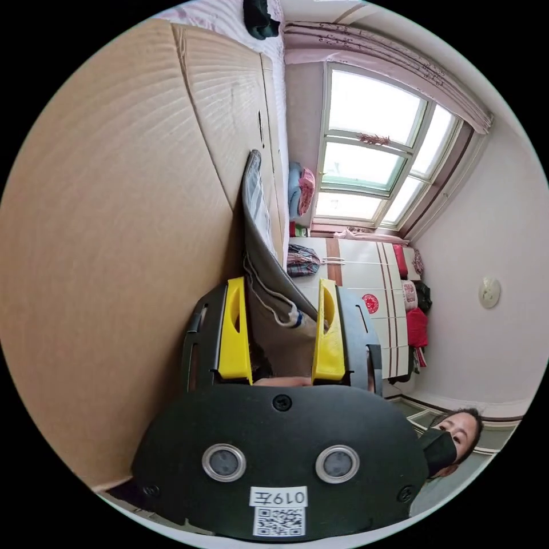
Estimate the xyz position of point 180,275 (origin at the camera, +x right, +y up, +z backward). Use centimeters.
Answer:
(-7.5, 0.3, -11.2)

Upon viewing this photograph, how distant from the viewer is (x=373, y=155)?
6.359ft

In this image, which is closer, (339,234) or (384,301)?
(384,301)

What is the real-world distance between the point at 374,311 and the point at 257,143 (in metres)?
3.267

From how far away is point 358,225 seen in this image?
3.506 m

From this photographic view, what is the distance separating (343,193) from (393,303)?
96.04 inches

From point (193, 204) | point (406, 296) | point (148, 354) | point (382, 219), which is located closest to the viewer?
point (148, 354)

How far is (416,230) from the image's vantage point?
276.6 centimetres

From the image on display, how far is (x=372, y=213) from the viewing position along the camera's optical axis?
3.290 meters

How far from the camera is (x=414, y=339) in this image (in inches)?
94.89

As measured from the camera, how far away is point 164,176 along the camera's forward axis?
0.079 meters

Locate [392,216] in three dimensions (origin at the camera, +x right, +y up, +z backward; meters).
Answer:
(2.791, 1.520, -3.138)

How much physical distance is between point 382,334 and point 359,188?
2892mm

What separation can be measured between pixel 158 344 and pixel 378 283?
3.544 m

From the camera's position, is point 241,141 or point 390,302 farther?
point 390,302

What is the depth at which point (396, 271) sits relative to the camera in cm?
290.2

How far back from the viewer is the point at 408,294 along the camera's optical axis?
107.31 inches

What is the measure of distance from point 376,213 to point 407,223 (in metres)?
0.796

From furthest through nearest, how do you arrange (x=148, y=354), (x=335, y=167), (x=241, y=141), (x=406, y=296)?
(x=406, y=296) > (x=335, y=167) > (x=241, y=141) > (x=148, y=354)

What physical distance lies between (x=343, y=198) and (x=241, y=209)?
357.2cm

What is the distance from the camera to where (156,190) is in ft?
0.247

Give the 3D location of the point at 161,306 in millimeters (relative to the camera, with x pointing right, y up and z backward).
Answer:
(-77, -18, -91)

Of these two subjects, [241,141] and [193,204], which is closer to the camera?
[193,204]
